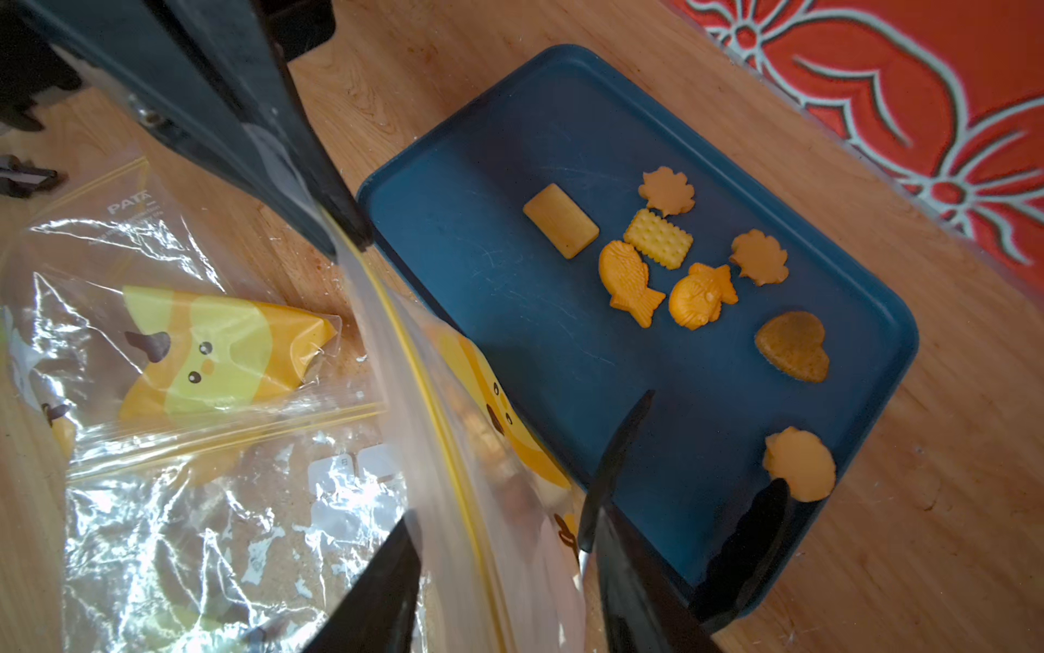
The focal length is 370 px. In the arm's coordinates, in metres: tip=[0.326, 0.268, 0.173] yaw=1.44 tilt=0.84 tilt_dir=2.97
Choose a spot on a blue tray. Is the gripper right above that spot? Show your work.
Blue tray: pixel (567, 125)
Where the gripper would land: (502, 495)
Gap right in the image ≈ 0.055 m
Gap up in the image ≈ 0.287 m
Image right, in the arm's axes = (cos(yaw), sin(yaw)) = (cos(1.44), sin(1.44)) = (0.130, 0.991)
Image up, in the arm's axes = (-sin(yaw), cos(yaw)) = (-0.991, 0.130)
Move = gap right × image right + gap up × image up = 0.055 × (0.130, 0.991) + 0.287 × (-0.991, 0.130) = (-0.277, 0.092) m
New position = tip + move = (0.326, 0.268) + (-0.277, 0.092) = (0.049, 0.360) m
Length of the move = √((-0.277)² + 0.092²) = 0.292 m
Lined up (within 0.02 m)? 0.292 ≥ 0.02, so no
